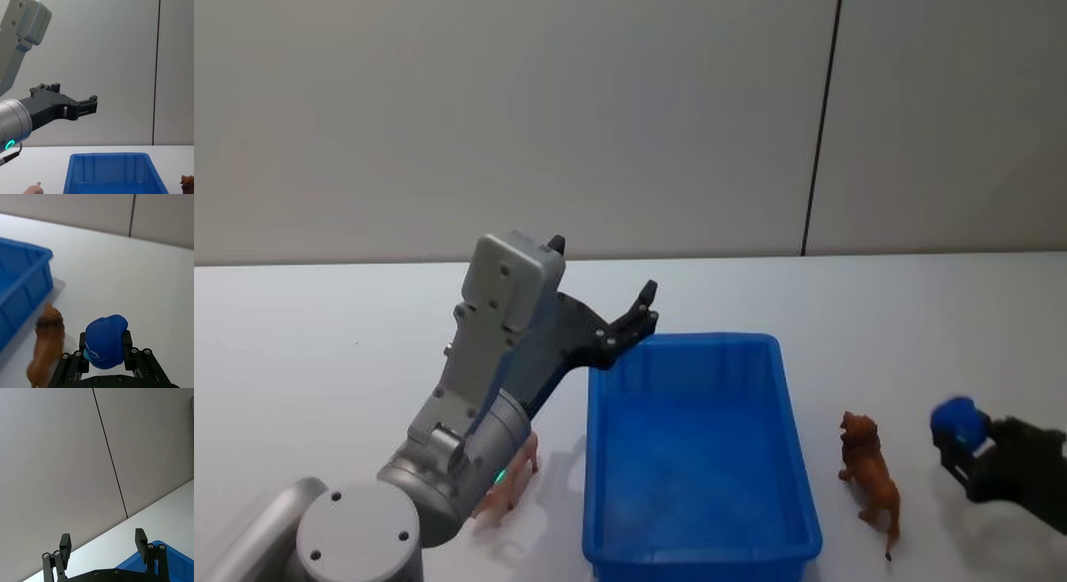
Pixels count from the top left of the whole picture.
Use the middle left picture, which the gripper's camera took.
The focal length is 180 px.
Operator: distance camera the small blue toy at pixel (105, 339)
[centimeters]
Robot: Its depth is about 15.0 cm.
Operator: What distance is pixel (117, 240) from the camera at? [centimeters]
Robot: It's about 45.7 cm away.
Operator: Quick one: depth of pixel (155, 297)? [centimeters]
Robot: Roughly 32.1 cm from the viewpoint.
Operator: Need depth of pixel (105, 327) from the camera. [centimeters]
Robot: Estimated at 15.4 cm.
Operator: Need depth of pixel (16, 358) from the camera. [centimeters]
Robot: The depth is 23.8 cm.
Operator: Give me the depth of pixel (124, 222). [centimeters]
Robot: About 45.9 cm.
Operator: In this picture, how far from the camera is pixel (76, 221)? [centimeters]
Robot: Roughly 50.8 cm.
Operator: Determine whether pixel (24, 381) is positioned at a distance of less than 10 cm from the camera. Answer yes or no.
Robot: no
